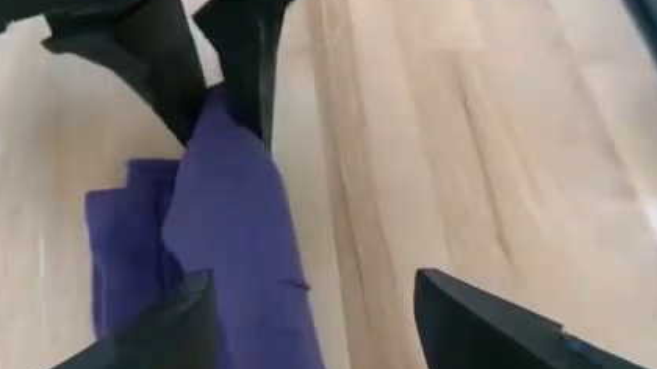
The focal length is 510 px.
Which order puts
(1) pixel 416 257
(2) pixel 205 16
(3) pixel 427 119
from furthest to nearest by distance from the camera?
(3) pixel 427 119 > (1) pixel 416 257 > (2) pixel 205 16

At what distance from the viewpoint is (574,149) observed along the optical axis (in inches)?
10.43

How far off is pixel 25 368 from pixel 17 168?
8.6 centimetres

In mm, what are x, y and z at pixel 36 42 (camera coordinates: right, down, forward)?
(-144, -70, 238)

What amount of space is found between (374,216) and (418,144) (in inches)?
1.85

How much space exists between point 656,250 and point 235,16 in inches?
8.24

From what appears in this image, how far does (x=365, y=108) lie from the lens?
0.834 feet

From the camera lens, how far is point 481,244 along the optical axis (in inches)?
8.92

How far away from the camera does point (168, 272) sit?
0.190 metres

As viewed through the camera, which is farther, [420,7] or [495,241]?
[420,7]

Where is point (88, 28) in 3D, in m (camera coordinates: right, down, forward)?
(-0.085, -0.055, 0.174)

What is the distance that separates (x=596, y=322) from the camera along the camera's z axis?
0.713 ft

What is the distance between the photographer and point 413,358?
194mm

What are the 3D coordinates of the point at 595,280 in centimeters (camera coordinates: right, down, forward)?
(11.3, 4.2, 22.8)

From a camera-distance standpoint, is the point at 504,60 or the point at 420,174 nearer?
the point at 420,174

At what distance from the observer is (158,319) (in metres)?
0.076

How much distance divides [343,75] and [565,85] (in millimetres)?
120

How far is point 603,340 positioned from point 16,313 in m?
0.230

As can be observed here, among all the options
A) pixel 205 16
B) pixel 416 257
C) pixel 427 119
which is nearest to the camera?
pixel 205 16

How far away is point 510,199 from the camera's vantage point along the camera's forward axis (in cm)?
24.2

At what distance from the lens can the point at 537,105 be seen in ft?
0.905

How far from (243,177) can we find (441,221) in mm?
93

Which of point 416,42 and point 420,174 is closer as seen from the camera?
point 420,174
